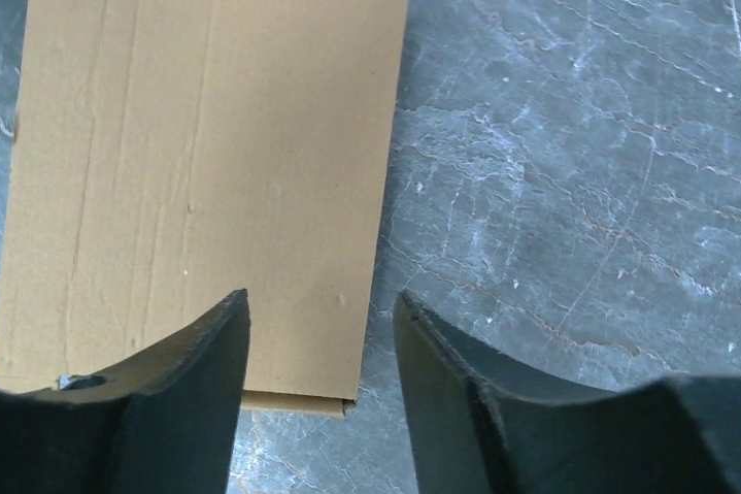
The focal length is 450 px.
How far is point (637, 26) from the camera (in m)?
0.237
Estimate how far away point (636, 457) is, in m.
0.039
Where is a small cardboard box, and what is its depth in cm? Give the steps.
Position in the image: (207, 105)
Opposite edges: (12, 178), (379, 211)
Span in the image = √((379 - 12)² + (211 - 178)²) = 368 px
Real span ≈ 15.9 cm
Distance = focal length × real span / span in the image = 450 × 15.9 / 368 = 19.4 cm
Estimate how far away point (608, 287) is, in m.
0.239
